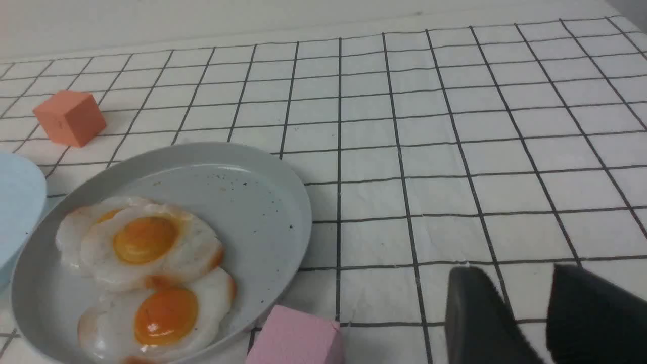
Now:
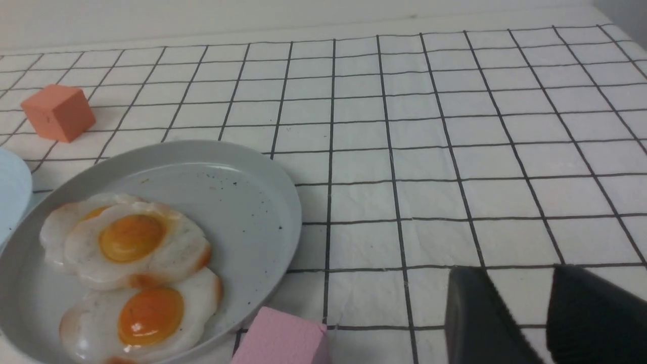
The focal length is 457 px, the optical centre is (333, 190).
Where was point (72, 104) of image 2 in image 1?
[82, 109]
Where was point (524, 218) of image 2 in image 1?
[536, 212]
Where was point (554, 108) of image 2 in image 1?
[563, 101]
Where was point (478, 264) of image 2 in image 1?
[490, 259]
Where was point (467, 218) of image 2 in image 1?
[477, 214]
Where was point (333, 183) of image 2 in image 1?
[343, 181]
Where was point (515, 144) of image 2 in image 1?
[525, 139]
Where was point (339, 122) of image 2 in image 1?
[347, 120]
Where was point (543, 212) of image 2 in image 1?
[555, 206]
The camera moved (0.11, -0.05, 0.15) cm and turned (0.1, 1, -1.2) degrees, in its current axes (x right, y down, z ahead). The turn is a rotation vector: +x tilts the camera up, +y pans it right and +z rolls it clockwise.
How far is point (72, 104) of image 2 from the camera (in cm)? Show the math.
Match in image 1: (82, 109)
Lens distortion: small
Without the rotation = (82, 109) rotated by (-0.1, -1, 1.2) degrees = (73, 104)
Disparity in x = 73 - 72 = 1 px, too small to triangulate
Depth by eye ≈ 39.5 cm
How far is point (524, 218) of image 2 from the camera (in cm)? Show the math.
Match in image 1: (536, 212)
Lens distortion: small
Without the rotation = (536, 212) rotated by (-0.1, -1, 1.2) degrees = (526, 217)
Disparity in x = 526 - 524 = 2 px, too small to triangulate
Depth by eye ≈ 30.8 cm
